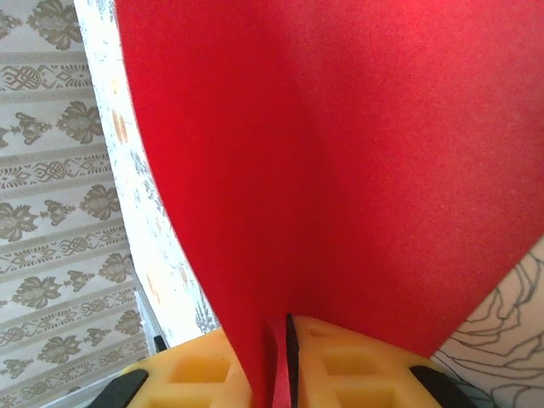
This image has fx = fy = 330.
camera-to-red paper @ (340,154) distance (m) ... 0.07
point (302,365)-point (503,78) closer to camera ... point (503,78)
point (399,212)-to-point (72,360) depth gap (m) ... 0.61
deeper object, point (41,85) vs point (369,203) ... point (41,85)
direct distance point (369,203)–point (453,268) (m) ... 0.02
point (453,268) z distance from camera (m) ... 0.05
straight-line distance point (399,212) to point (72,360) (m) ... 0.81
